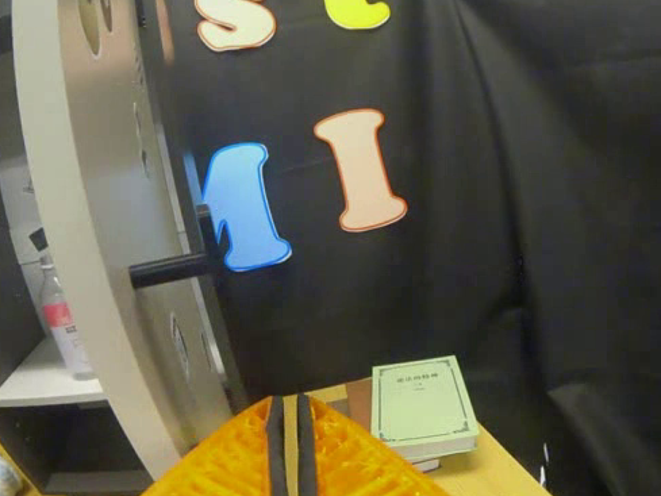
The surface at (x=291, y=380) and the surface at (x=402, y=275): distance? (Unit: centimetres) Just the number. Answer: 40.5
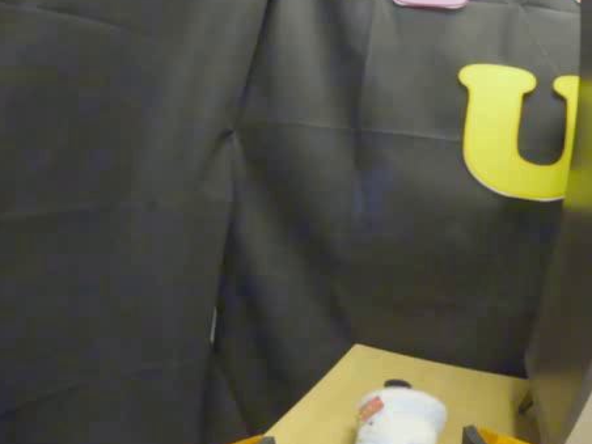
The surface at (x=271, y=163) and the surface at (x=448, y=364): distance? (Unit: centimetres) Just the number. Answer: 68.0
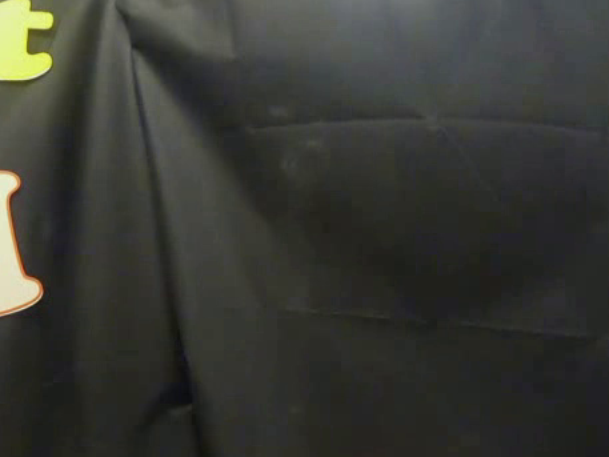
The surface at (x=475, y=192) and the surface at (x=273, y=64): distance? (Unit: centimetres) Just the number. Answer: 44.6
